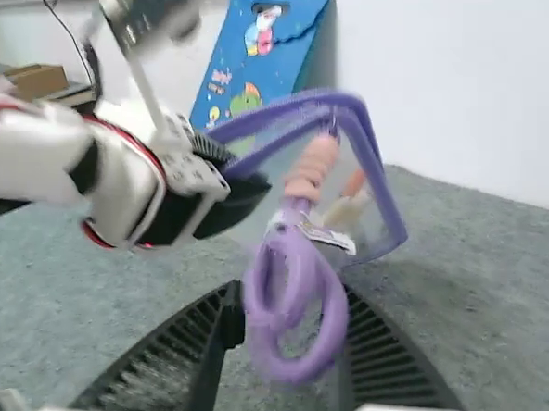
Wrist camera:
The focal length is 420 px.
Q: From the camera, how far is point x=476, y=229 (millimetres)? No need to be exact. Leave out the unit.
A: 452
Q: What is the depth value of point x=421, y=19 (millimetres)? No need to be exact. Leave out the unit.
A: 484
Q: Point x=419, y=14 is less than 200 millimeters from camera, true?
A: no
Q: Give me the depth of point x=241, y=68. (Unit: millimetres) No need to be exact. Leave out the unit.
A: 630
